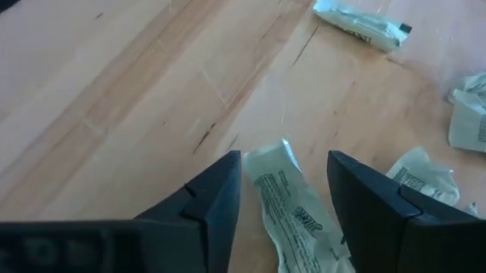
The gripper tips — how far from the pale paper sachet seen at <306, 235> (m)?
0.028 metres
